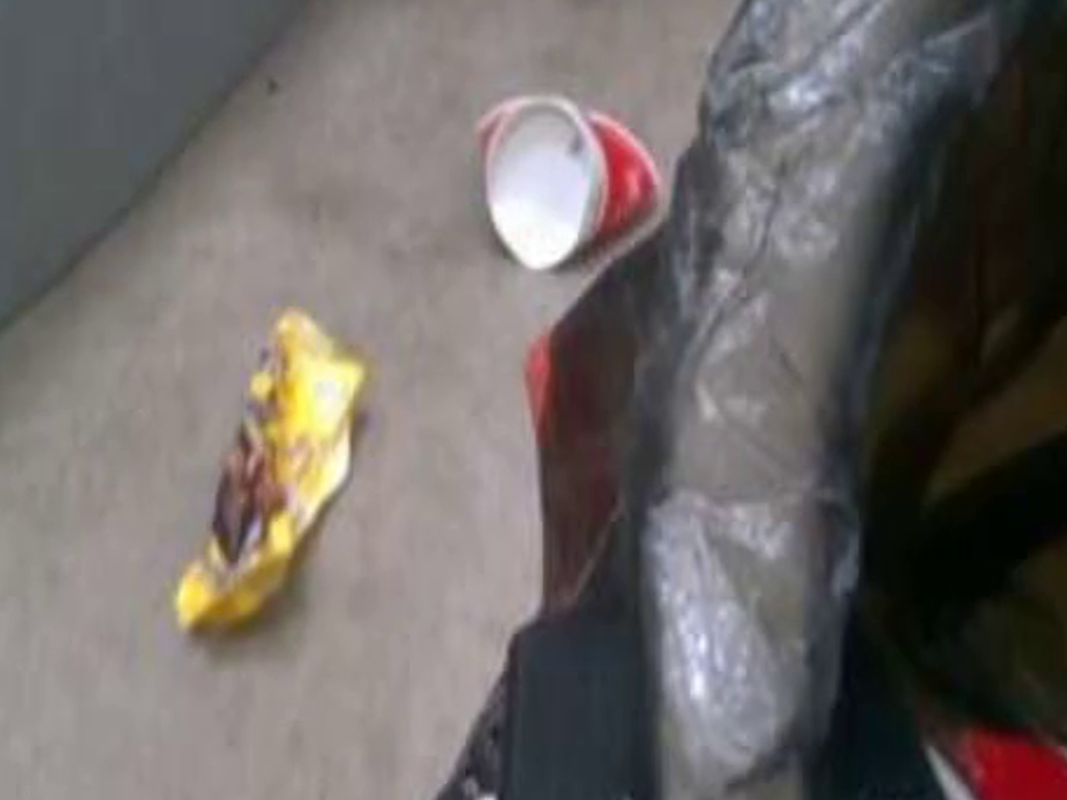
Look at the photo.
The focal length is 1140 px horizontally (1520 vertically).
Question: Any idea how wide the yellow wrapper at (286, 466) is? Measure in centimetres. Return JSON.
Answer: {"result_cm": 6.2}

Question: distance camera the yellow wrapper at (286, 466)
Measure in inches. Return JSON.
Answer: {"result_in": 26.9}

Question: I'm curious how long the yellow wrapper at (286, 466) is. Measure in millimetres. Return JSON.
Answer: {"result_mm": 175}

